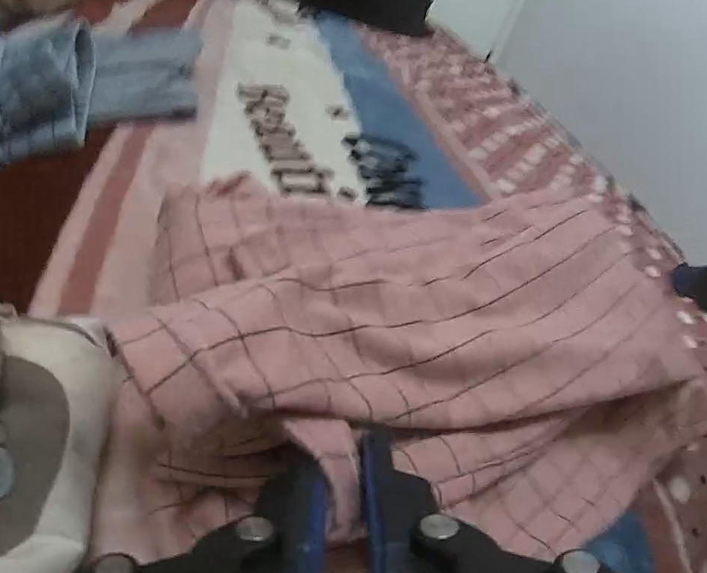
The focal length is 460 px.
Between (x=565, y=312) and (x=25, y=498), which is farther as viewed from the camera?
(x=565, y=312)

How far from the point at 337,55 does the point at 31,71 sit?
43.7 centimetres

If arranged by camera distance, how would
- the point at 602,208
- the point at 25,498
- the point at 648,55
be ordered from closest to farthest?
the point at 25,498, the point at 602,208, the point at 648,55

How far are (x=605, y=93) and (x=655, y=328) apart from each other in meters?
2.141

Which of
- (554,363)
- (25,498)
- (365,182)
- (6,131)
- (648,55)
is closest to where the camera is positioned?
(25,498)

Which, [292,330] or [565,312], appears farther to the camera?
[565,312]

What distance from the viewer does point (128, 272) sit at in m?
0.211

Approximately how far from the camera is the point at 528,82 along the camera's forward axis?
233.0cm

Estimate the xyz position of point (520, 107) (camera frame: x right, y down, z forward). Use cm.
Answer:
(26.9, -29.4, 67.4)

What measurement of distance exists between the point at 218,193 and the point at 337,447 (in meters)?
0.142

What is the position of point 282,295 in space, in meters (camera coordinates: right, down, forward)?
(-0.021, 0.003, 0.137)

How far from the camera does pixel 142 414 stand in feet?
0.530

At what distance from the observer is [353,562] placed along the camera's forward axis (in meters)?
0.135

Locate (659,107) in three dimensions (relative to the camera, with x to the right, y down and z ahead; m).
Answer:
(1.281, -0.775, 1.518)

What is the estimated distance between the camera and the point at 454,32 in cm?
244.1

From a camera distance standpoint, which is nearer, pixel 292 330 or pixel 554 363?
pixel 292 330

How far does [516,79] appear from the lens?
244.0cm

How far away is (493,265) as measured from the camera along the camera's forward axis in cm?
18.5

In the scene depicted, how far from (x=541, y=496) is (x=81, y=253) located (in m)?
0.242

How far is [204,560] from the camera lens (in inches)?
2.63

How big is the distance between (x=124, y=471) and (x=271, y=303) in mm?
86

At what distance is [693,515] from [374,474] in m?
0.233

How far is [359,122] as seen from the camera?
1.399 feet
